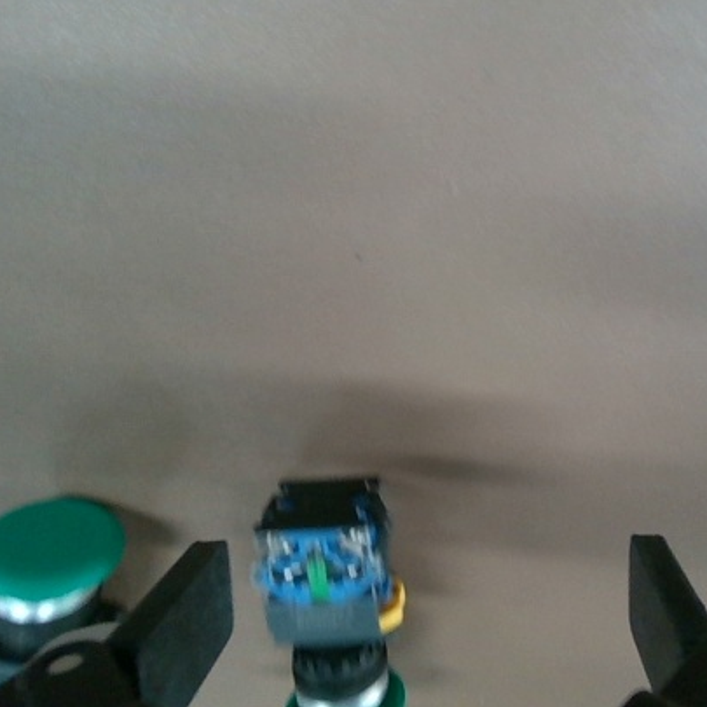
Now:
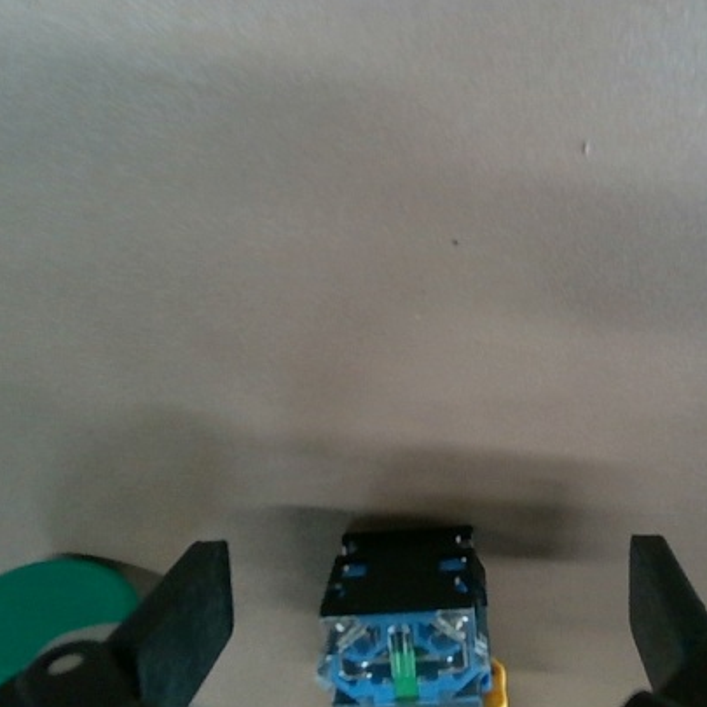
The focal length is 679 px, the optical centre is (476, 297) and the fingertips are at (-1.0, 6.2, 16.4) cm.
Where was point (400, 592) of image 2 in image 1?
[315, 518]
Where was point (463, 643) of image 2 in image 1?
[361, 556]
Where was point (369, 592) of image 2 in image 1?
[292, 518]
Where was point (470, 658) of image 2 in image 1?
[367, 569]
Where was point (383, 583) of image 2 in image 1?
[303, 513]
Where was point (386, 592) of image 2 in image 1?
[305, 518]
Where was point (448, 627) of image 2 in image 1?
[349, 543]
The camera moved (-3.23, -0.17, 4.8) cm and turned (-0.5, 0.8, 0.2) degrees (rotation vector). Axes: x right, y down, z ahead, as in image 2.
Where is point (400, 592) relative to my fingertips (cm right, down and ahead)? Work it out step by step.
Same point in image 1: (315, 518)
Lens distortion: small
Without the rotation = (315, 518) rotated by (0.5, -0.8, -0.2) degrees = (306, 513)
Shift in x = 306 - 400 = -94 px
Pixels from centre = 306 - 476 = -170 px
Depth = (focal length * move right - pixels from centre * move ahead) / shift = (679 * (-3.23) - (-170) * 4.8) / (-94) = (-2193.17 - (-816)) / (-94) = -1377.17 / (-94) = 14.7 cm
Right of the camera = (x - centre x) * depth / focal length = (400 - 476) * 14.7 / 679 = -1.6 cm
Down from the camera = (y - centre y) * depth / focal length = (592 - 297) * 14.7 / 679 = 6.4 cm
Offset = (right, down, depth) - fingertips = (-1.6, 6.4, 14.7) - (-1.0, 6.2, 16.4) = (-0.6, 0.2, -1.7) cm
If I closed now, would that point be between the fingertips? yes
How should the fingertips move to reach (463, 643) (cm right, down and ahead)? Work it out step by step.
Same point in image 1: (361, 556)
Lens distortion: small
Without the rotation = (361, 556) rotated by (0.5, -0.8, -0.2) degrees = (353, 550)
Shift in x = 353 - 463 = -110 px
Pixels from centre = 353 - 476 = -123 px
Depth = (focal length * move right - pixels from centre * move ahead) / shift = (679 * (-3.23) - (-123) * 4.8) / (-110) = (-2193.17 - (-590.4)) / (-110) = -1602.77 / (-110) = 14.6 cm
Right of the camera = (x - centre x) * depth / focal length = (463 - 476) * 14.6 / 679 = -0.3 cm
Down from the camera = (y - centre y) * depth / focal length = (643 - 297) * 14.6 / 679 = 7.4 cm
Offset = (right, down, depth) - fingertips = (-0.3, 7.4, 14.6) - (-1.0, 6.2, 16.4) = (0.7, 1.2, -1.8) cm
If I closed now, would that point be between the fingertips? maybe
